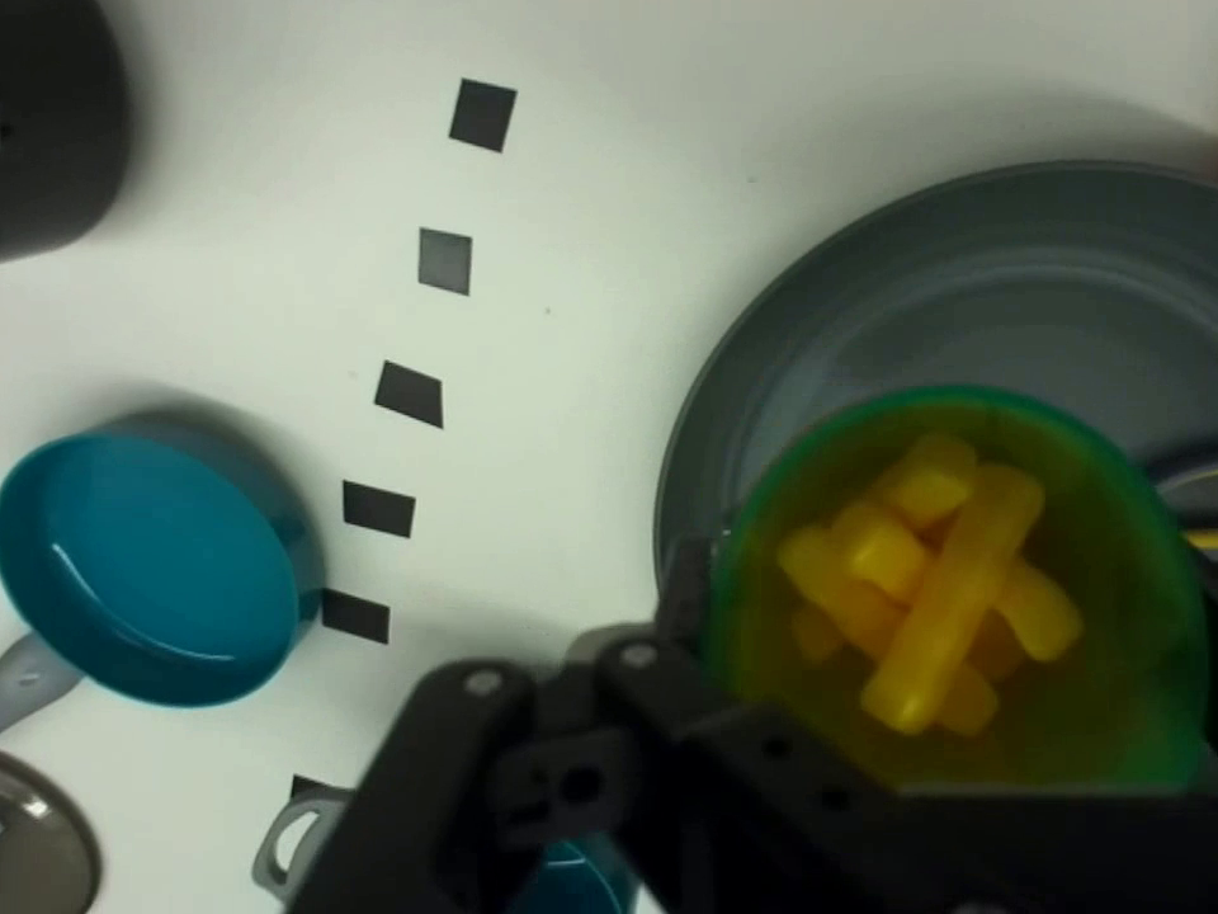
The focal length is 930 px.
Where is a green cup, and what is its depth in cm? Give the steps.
Location: (1099, 721)
Edge pixels: (713, 587), (1199, 587)
Size in pixels = 1199 - 713 = 486 px
Physical size ≈ 7.5 cm
Depth = focal length · physical size / size in pixels = 930 · 7.5 / 486 = 14.4 cm
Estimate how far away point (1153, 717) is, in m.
0.145
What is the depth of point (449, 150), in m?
0.303
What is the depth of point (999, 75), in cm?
28.2
